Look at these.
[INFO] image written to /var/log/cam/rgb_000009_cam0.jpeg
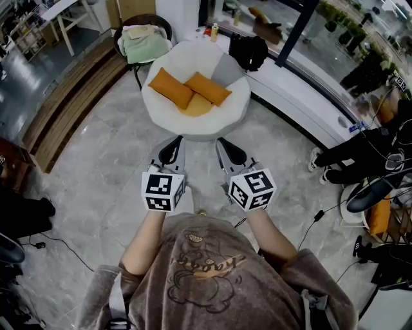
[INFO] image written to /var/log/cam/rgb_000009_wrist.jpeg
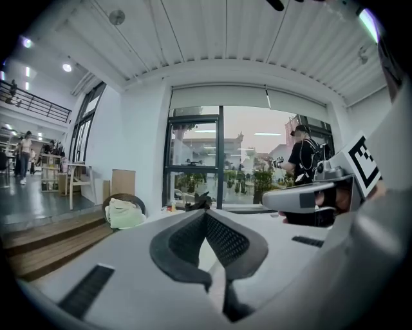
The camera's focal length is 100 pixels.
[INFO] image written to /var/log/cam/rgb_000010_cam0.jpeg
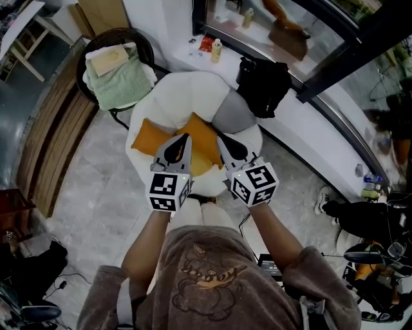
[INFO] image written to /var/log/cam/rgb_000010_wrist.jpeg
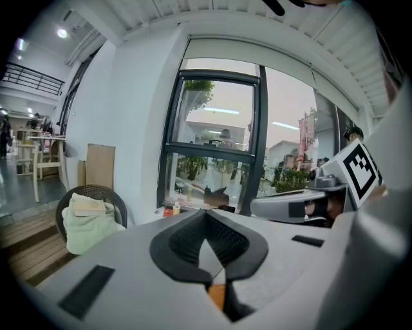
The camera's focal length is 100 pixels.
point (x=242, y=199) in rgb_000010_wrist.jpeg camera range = 0.96 m
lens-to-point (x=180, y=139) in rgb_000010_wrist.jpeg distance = 0.94 m
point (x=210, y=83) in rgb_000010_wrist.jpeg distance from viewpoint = 0.86 m
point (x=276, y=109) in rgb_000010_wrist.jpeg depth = 0.80 m
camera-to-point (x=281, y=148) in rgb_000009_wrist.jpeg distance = 1.41 m
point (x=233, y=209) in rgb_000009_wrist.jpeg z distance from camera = 1.41 m
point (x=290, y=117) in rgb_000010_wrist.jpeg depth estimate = 0.80 m
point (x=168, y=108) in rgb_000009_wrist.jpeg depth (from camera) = 1.58 m
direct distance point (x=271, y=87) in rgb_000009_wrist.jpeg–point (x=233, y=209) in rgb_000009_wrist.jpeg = 2.30 m
